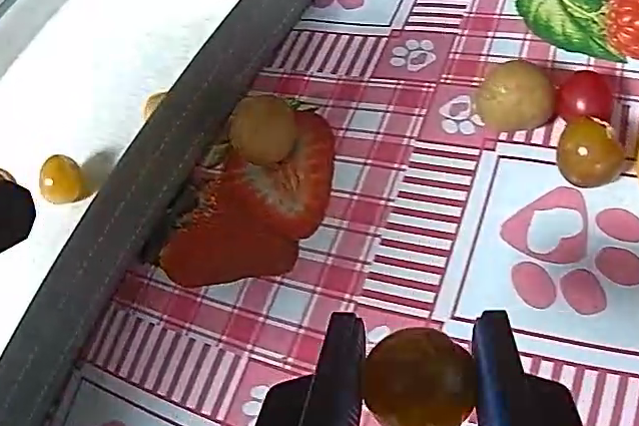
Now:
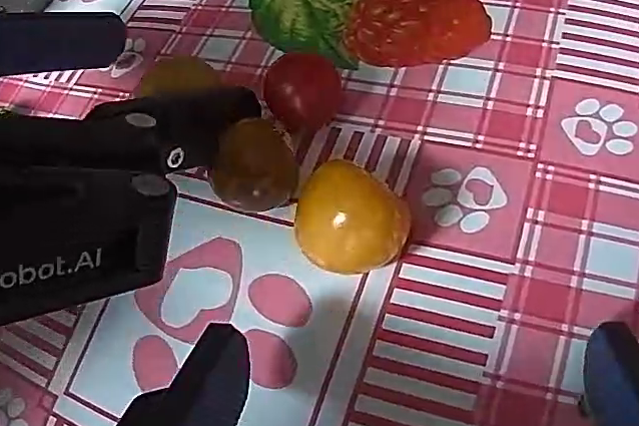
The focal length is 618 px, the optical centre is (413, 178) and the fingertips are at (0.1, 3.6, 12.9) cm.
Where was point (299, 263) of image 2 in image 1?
[630, 198]
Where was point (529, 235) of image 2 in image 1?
out of view
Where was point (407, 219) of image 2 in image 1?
out of view
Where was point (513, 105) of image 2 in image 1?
out of view
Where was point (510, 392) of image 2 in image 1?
out of view
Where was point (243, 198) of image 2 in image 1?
[575, 157]
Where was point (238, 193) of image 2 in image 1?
[571, 154]
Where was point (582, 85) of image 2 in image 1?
out of view
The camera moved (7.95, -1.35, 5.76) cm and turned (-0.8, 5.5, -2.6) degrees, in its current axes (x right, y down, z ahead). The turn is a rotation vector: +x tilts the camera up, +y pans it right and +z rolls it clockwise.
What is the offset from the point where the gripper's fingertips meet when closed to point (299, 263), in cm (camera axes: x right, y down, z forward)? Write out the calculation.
Match in image 1: (630, 198)
Lens distortion: small
Corrected for the turn = (630, 198) rotated by (0.8, -5.5, 2.6) degrees = (564, 197)
Disparity in x = 564 − 299 = 265 px
Pixels from centre = 564 − 413 = 151 px
Depth = (focal length × move right − pixels from centre × move ahead) ÷ disparity = (618 × 7.95 − 151 × 5.76) ÷ 265 = (4913.1 − 869.76) ÷ 265 = 4043.34 ÷ 265 = 15.3 cm
Right of the camera = (x − centre x) × depth ÷ focal length = (299 − 413) × 15.3 ÷ 618 = -2.8 cm
Down from the camera = (y − centre y) × depth ÷ focal length = (263 − 178) × 15.3 ÷ 618 = 2.1 cm
From the fingertips = (right, down, depth) − fingertips = (-2.8, 2.1, 15.3) − (0.1, 3.6, 12.9) = (-2.9, -1.5, 2.4) cm
Would the fingertips close on that exact spot? no
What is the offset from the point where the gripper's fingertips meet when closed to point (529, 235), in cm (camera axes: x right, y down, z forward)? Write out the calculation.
Match in image 1: out of view, so can't triangulate
Depth by eye ≈ 14.1 cm
Right of the camera = (x − centre x) × depth ÷ focal length = (529 − 413) × 14.1 ÷ 618 = 2.6 cm
Down from the camera = (y − centre y) × depth ÷ focal length = (235 − 178) × 14.1 ÷ 618 = 1.3 cm
From the fingertips = (right, down, depth) − fingertips = (2.6, 1.3, 14.1) − (0.1, 3.6, 12.9) = (2.5, -2.3, 1.2) cm
Would the fingertips close on that exact spot? no
